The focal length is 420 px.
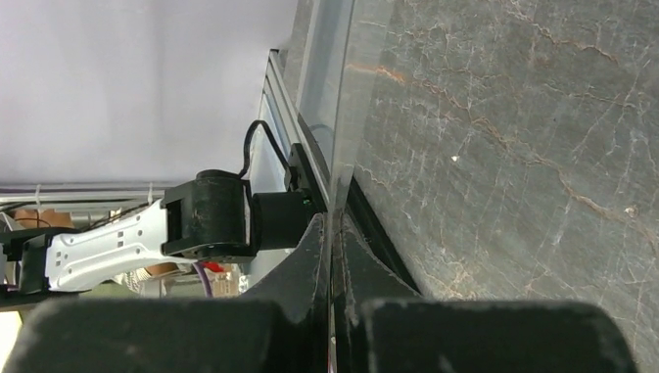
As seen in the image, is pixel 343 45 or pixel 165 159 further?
pixel 165 159

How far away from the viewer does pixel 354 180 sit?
1.249ft

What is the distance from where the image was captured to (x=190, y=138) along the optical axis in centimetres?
72.9

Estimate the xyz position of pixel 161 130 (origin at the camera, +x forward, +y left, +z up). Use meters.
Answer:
(0.703, 0.279, 0.093)

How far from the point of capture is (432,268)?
0.905 ft

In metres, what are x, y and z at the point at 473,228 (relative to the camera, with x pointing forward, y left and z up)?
(0.238, -0.081, -0.024)

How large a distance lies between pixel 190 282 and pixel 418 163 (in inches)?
27.16

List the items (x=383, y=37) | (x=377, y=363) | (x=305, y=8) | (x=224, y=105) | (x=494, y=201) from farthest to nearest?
(x=224, y=105) > (x=305, y=8) > (x=383, y=37) > (x=494, y=201) > (x=377, y=363)

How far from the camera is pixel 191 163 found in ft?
2.515

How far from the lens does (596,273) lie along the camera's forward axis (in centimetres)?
17.0

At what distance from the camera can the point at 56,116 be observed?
639 millimetres

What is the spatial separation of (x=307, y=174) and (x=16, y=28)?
16.90 inches

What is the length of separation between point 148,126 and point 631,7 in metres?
0.676

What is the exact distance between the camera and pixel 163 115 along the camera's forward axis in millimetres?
682

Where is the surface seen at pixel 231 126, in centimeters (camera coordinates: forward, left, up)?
(73.3, 16.9, 10.4)

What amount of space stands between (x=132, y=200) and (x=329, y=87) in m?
0.505

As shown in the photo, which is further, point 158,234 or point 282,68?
point 282,68

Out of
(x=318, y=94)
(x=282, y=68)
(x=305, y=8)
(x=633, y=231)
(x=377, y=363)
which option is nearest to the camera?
(x=377, y=363)

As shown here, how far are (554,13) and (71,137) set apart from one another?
0.703 meters

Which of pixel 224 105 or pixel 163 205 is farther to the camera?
pixel 224 105

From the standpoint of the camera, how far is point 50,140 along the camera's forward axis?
0.664m

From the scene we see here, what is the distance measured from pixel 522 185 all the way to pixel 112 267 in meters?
0.404

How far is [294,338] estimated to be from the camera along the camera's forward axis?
4.2 cm
